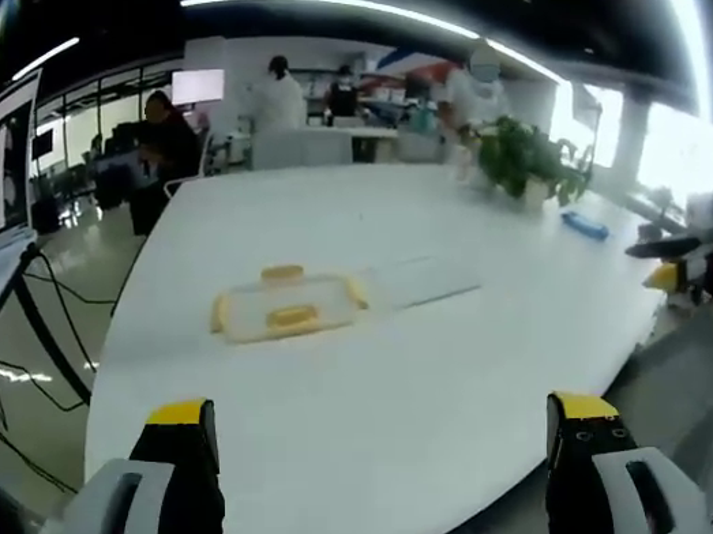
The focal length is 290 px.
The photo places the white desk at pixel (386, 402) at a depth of 25.6 cm.
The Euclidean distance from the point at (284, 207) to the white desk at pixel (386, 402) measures 56.3 cm.
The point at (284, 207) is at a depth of 69.9 cm.
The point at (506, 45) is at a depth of 342.0 cm.
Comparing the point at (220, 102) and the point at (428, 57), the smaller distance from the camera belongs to the point at (220, 102).
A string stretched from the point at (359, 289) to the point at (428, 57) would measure 617.3 cm.
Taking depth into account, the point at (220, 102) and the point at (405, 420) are 519.2 cm apart.
